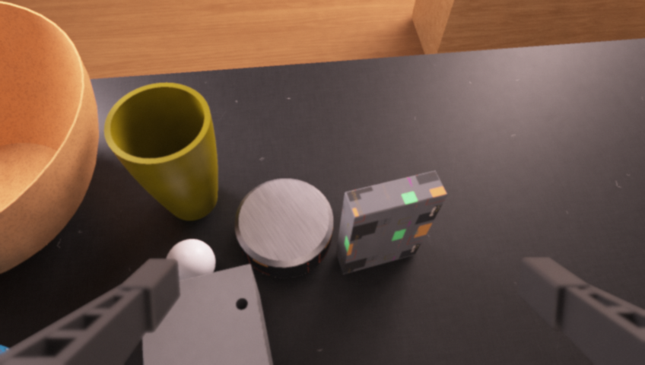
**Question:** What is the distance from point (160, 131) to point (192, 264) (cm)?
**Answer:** about 12 cm

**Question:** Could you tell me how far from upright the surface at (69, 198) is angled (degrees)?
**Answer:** about 18°

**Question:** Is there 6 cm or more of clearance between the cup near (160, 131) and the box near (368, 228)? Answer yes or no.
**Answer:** yes

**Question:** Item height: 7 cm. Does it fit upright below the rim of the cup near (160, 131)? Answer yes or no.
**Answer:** yes

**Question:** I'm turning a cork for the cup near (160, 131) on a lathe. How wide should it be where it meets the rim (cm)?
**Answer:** about 7 cm

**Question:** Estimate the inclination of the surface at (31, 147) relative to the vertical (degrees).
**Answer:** about 88°

